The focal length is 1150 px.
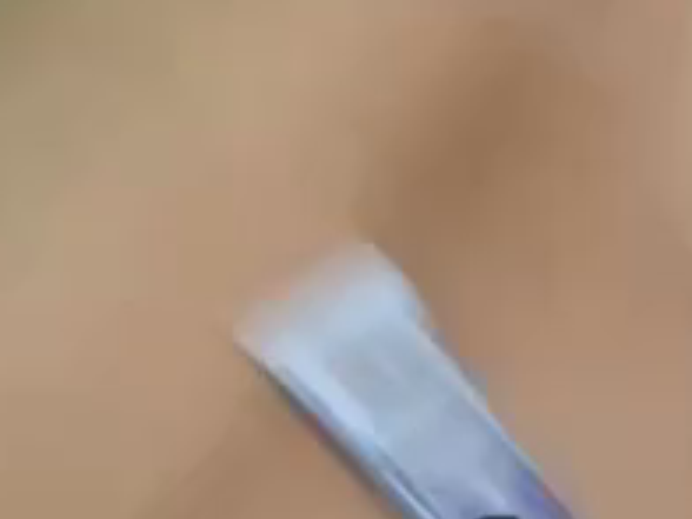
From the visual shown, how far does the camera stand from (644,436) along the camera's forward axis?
0.255m

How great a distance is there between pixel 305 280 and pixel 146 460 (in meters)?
0.052

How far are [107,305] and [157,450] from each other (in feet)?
0.107

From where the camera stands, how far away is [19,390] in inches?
9.45

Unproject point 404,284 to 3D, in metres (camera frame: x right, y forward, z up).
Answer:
(0.014, 0.255, -0.006)

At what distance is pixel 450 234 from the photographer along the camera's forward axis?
0.874 feet

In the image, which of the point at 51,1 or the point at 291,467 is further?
the point at 51,1

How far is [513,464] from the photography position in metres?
0.232

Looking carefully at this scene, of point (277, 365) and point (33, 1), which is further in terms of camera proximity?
point (33, 1)

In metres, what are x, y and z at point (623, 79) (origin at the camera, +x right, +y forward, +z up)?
(0.071, 0.289, 0.046)

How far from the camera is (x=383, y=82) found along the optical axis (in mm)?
278

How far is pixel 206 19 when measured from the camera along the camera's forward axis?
27.7 centimetres

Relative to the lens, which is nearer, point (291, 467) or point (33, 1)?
point (291, 467)

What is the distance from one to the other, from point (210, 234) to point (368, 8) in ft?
0.230

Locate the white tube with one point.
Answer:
(428, 443)

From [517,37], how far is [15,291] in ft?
0.435

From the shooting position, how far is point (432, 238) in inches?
10.45

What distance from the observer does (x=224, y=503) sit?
0.778 ft
